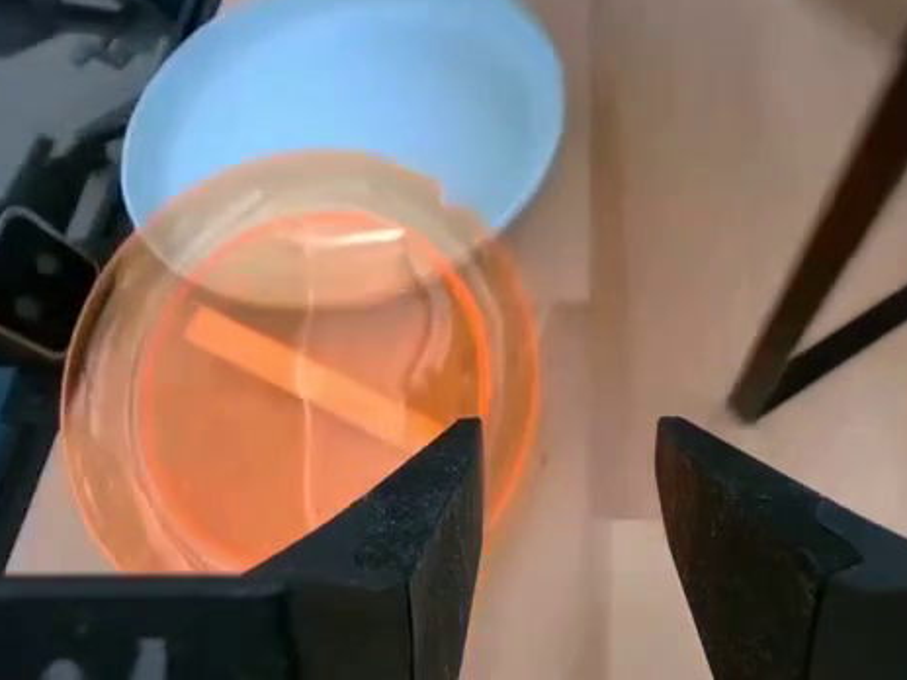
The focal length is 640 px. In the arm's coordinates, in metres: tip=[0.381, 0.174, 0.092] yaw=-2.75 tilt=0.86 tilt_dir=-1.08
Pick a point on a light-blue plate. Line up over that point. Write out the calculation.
Light-blue plate: at (397, 67)
Where the gripper would land: (586, 545)
Gap right in the picture ~ -0.078 m
Gap up in the picture ~ 0.216 m
Picture right, in the arm's axes = (cos(yaw), sin(yaw)) = (cos(-2.75), sin(-2.75)) = (-0.924, -0.382)
Picture up, in the arm's axes = (-sin(yaw), cos(yaw)) = (0.382, -0.924)
Move = gap right * picture right + gap up * picture up = -0.078 * (-0.924, -0.382) + 0.216 * (0.382, -0.924) = (0.155, -0.170) m
New position = tip + move = (0.381, 0.174) + (0.155, -0.170) = (0.536, 0.004) m
Length of the move = sqrt(0.155**2 + (-0.170)**2) = 0.230 m
Already lined up (within 0.02 m)? 0.230 >= 0.02, so no
